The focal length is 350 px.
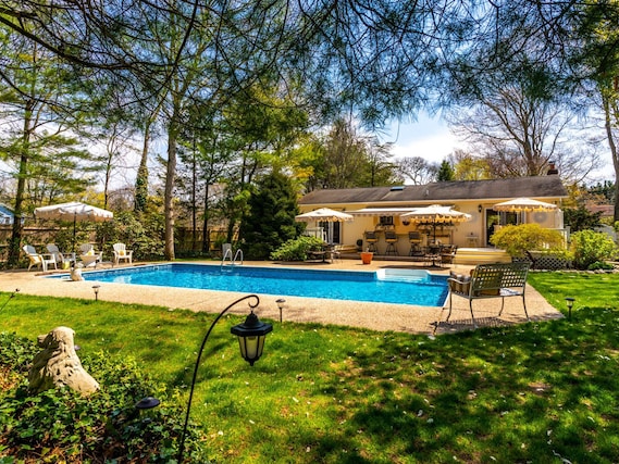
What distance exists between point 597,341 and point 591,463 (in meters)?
3.92

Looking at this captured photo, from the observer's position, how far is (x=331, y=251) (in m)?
20.0

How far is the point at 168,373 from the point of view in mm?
4640

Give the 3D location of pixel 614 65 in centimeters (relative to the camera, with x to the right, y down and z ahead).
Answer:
(334, -183, 401)

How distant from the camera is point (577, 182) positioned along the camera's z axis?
32.8m

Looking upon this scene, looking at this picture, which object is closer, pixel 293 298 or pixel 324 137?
pixel 324 137

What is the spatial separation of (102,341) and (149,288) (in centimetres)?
526

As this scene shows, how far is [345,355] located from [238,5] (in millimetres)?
4908

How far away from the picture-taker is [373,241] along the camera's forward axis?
24.1m

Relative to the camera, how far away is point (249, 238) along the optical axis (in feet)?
73.1

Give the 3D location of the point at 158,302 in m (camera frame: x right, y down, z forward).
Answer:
(-3.82, 1.78, 8.84)

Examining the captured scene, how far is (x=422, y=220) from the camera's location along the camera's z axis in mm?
20426

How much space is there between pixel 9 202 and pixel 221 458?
89.6ft

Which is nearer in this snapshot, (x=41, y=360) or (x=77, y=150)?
(x=41, y=360)

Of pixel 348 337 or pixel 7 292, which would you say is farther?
pixel 7 292

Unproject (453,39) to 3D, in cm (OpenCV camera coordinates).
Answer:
(172, -231, 432)

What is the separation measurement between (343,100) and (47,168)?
1798 cm

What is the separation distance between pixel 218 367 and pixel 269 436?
175 cm

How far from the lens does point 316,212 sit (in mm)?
20820

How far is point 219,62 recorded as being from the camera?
448cm

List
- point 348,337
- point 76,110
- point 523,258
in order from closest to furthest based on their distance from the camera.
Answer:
point 76,110, point 348,337, point 523,258

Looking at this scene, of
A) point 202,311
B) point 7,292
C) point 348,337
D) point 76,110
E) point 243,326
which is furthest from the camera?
point 7,292

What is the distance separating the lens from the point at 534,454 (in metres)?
3.08
